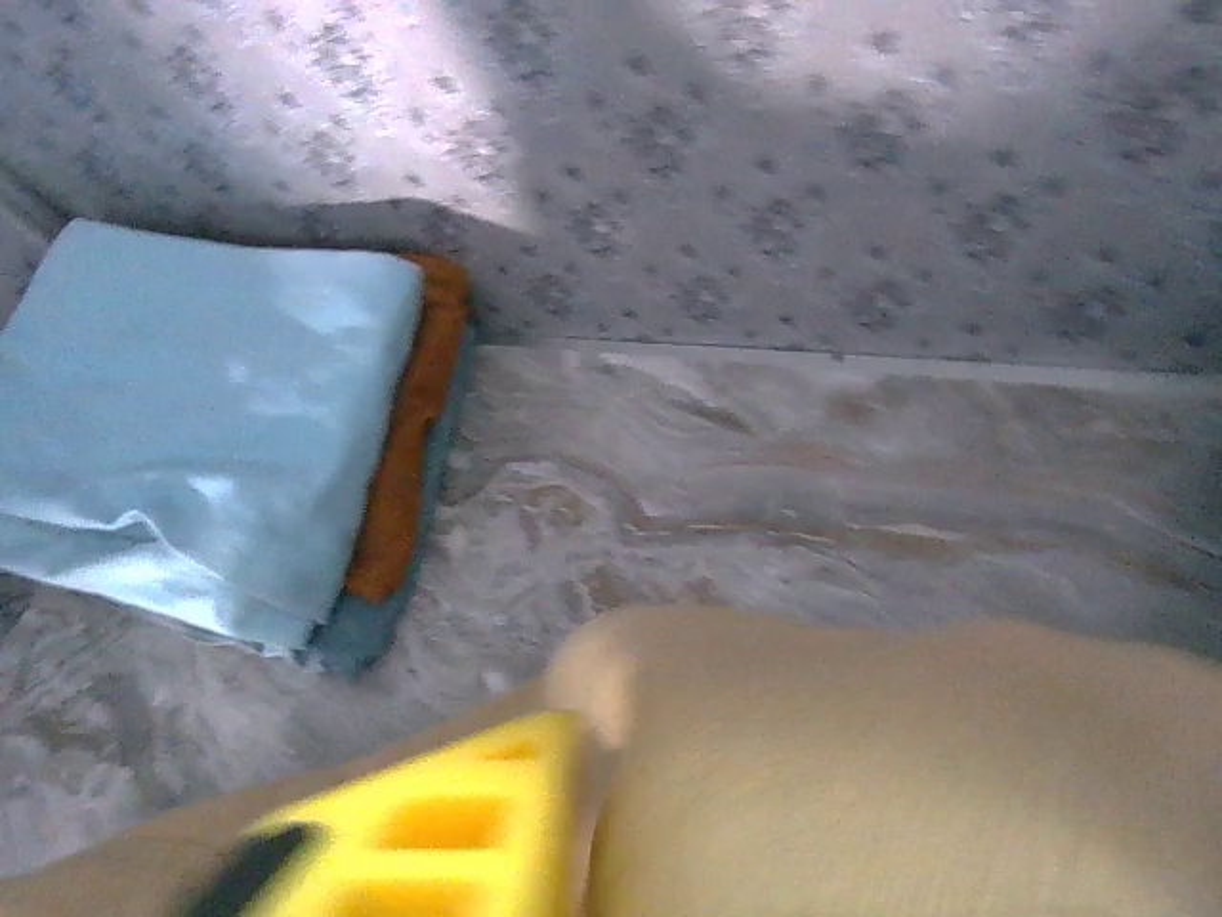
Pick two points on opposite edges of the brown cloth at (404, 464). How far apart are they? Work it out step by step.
Physical size ~ 24.8 cm
Edge pixels: (380, 600), (442, 257)
Size in pixels = sqrt((442 - 380)**2 + (600 - 257)**2) = 349 px
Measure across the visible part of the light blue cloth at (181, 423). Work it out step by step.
Physical size ~ 25.5 cm
Edge pixels: (131, 602), (231, 247)
Size in pixels = sqrt((231 - 131)**2 + (602 - 247)**2) = 369 px
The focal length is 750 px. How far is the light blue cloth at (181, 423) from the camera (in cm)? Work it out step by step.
Depth = focal length * physical size / size in pixels = 750 * 25.5 / 369 = 51.8 cm
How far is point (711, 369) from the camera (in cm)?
52.2
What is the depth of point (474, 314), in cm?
59.9
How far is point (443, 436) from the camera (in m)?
0.543
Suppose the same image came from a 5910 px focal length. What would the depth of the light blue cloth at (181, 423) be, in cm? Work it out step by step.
Depth = focal length * physical size / size in pixels = 5910 * 25.5 / 369 = 408.4 cm
